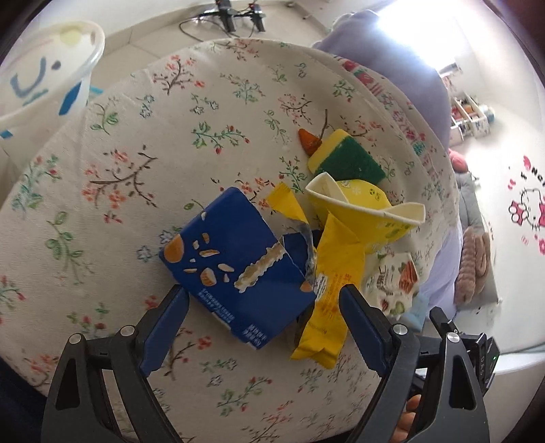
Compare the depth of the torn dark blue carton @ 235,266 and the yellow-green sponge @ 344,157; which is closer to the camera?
torn dark blue carton
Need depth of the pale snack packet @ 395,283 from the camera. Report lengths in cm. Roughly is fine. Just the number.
18
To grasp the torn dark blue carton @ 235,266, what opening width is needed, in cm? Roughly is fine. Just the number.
6
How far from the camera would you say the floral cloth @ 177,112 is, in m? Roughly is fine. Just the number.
0.14
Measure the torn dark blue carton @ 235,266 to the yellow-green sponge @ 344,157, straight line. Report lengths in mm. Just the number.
155
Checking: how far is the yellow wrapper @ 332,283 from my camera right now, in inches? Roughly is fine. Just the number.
6
